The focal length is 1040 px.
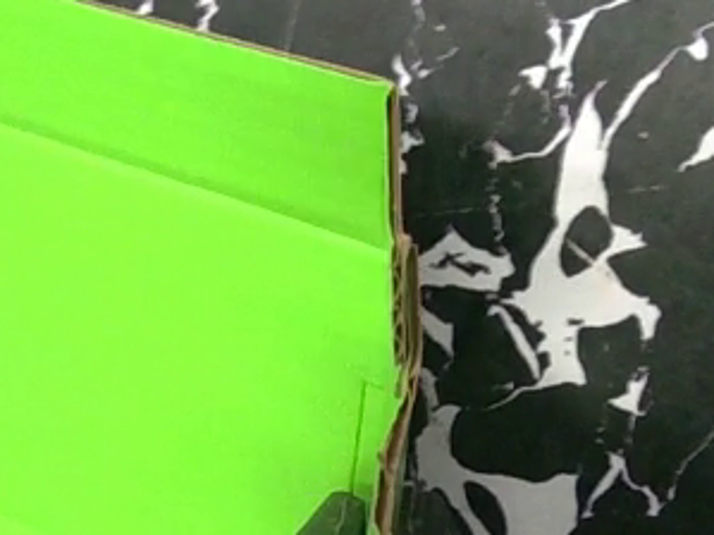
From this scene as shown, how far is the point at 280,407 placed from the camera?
0.519 feet

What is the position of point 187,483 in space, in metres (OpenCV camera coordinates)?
(-0.028, 0.036, 0.170)

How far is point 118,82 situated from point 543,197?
60 millimetres

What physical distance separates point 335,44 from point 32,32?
0.142 feet

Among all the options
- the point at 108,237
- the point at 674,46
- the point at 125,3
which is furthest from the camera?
the point at 125,3

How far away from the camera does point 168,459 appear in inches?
6.68

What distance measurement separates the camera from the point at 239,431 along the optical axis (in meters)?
0.16

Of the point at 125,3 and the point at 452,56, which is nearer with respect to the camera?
the point at 452,56

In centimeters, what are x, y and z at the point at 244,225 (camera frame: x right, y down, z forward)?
(-1.5, -0.6, 14.9)

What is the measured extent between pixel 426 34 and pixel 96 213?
5.5 cm

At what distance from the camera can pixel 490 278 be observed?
0.15 meters

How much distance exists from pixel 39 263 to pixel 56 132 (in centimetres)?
2.2

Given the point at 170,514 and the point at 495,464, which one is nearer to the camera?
the point at 495,464

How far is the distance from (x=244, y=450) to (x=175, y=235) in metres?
0.04

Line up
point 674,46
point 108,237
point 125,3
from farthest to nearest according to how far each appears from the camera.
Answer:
point 125,3 > point 108,237 > point 674,46

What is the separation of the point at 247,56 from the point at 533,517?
0.08 meters

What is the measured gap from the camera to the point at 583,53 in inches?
5.63

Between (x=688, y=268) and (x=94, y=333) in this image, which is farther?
(x=94, y=333)

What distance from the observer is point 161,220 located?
0.15 meters

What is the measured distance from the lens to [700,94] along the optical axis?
13.5cm

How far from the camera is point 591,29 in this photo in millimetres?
142

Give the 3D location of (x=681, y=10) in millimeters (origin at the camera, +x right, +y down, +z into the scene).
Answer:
(42, -33, 136)

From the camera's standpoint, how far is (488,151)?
0.493 feet
